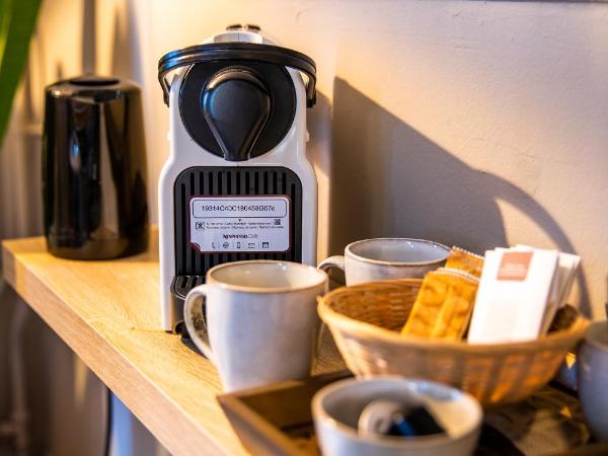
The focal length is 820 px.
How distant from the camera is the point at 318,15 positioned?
1.12 m

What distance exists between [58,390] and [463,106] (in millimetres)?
1450

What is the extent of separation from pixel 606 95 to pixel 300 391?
15.0 inches

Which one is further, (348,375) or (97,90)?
(97,90)

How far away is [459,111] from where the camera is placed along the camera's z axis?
901 mm

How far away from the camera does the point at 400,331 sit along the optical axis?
27.9 inches

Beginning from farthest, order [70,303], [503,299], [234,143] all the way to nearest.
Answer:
1. [70,303]
2. [234,143]
3. [503,299]

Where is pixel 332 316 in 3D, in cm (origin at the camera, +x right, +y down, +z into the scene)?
(2, 6, 59)

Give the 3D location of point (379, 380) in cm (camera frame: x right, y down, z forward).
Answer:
(5, 10, 55)

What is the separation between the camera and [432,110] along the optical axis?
3.09 feet

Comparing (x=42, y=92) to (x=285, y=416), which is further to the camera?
(x=42, y=92)

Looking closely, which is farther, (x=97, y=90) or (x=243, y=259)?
(x=97, y=90)

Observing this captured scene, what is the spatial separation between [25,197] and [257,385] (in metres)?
1.42

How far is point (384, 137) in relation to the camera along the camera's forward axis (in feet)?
3.35

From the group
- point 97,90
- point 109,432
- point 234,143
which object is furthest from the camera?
point 109,432

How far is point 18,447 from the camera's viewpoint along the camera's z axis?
203 centimetres

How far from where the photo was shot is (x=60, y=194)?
1.28 meters

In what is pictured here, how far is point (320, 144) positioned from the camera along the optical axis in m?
1.14

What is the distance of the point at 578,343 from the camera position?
628mm

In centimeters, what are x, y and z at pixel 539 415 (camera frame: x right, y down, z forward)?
(20, 16, 68)

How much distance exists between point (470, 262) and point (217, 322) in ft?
0.74

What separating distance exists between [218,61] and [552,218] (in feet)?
1.26

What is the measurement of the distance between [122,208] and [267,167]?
1.49ft
